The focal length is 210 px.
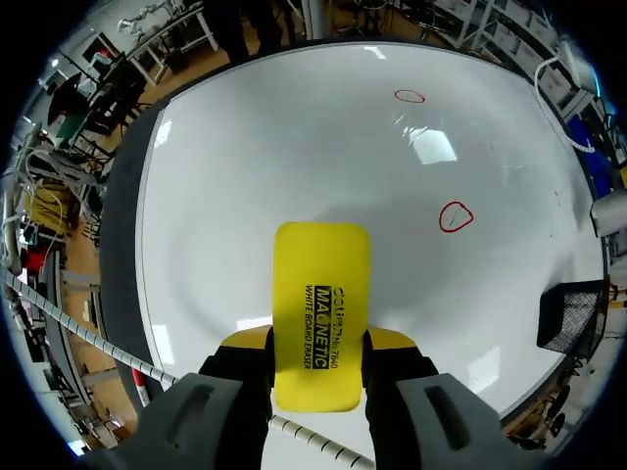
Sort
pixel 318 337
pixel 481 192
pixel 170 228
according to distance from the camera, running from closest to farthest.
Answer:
pixel 318 337, pixel 481 192, pixel 170 228

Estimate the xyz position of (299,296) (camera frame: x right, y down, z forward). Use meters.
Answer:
(-0.009, 0.026, 0.091)

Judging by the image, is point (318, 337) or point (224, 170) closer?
point (318, 337)

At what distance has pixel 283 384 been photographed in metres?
0.09

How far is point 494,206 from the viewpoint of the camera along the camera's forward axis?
5.98 inches

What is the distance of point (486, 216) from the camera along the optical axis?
0.15 meters

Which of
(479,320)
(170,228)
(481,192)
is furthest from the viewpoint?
(170,228)

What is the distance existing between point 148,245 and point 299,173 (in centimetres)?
19.3

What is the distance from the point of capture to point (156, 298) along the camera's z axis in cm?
16.8

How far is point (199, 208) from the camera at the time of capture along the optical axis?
0.18 meters

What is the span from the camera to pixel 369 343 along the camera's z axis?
0.268 feet

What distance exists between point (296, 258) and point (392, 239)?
94mm

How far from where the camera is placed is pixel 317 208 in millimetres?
168

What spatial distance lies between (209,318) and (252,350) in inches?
4.56

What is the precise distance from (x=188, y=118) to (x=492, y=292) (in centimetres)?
41.8

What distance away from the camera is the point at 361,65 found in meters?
0.20

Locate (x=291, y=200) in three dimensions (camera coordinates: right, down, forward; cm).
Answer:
(-2.3, -3.3, 17.1)

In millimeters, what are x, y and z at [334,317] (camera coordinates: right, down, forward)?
(7, 35, 89)

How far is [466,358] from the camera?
130mm

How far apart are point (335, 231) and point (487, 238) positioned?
16.0 cm

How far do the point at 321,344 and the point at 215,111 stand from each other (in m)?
0.28

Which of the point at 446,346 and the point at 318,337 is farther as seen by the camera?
the point at 446,346
